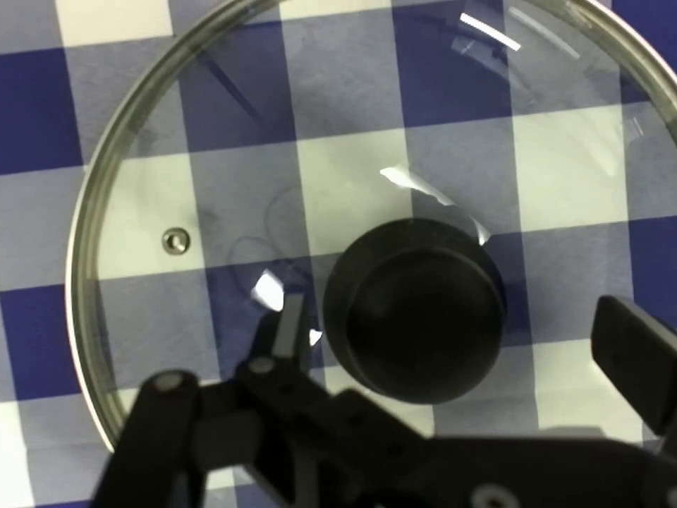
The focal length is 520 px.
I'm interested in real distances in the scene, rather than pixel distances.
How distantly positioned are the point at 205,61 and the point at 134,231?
0.070m

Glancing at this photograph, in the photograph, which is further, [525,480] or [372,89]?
[372,89]

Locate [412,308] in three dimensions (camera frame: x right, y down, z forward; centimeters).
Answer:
(2.0, 1.5, 14.1)

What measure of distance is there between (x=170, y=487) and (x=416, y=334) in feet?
0.255

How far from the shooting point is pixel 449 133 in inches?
7.66

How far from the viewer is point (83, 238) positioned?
0.199 metres

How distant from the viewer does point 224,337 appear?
20.5 cm

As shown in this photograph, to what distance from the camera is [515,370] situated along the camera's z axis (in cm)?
20.2

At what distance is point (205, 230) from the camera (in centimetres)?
20.1

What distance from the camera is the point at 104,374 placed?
20.6cm

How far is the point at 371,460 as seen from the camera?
82 mm

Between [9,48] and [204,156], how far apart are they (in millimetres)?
82

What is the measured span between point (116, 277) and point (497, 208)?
5.89 inches

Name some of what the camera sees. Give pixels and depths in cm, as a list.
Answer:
- knob (418,325): 14.2 cm
- lid (239,190): 19.9 cm

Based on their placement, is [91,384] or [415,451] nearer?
[415,451]

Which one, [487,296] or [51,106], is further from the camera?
[51,106]

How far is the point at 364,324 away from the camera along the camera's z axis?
0.469 ft

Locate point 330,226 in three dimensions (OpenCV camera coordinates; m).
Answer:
(-0.003, -0.011, 0.199)
